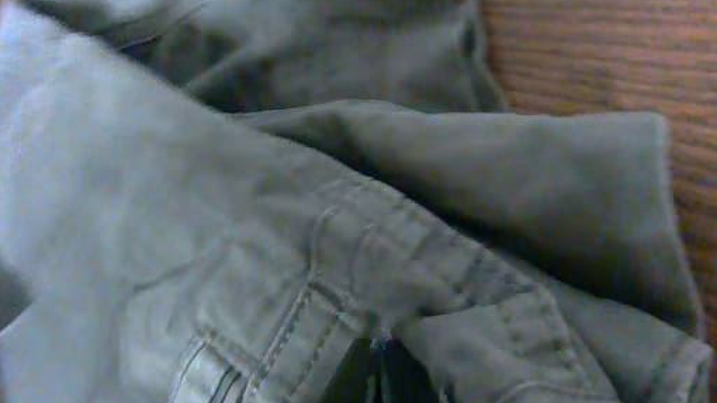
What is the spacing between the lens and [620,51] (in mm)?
93

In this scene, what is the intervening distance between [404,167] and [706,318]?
0.070m

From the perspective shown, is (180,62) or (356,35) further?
(180,62)

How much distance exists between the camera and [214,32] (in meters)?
0.187

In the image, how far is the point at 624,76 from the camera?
92mm

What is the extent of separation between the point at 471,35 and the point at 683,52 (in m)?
0.049

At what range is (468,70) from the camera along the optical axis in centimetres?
11.8

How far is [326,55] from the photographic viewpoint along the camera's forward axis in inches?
5.86

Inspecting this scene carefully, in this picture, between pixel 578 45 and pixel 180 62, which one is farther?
pixel 180 62

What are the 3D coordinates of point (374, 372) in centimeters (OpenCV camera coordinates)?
(0.3, 2.9, 7.6)

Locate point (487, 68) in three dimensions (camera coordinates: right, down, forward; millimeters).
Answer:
(33, -34, 114)

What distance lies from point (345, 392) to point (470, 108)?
78 mm

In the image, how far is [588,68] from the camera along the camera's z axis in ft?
0.317

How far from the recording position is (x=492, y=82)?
0.113m

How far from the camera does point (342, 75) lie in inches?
5.69

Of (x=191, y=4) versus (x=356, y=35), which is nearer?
(x=356, y=35)

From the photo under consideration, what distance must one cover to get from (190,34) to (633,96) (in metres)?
0.174

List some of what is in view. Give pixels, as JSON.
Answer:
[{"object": "shorts", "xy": [184, 198]}]
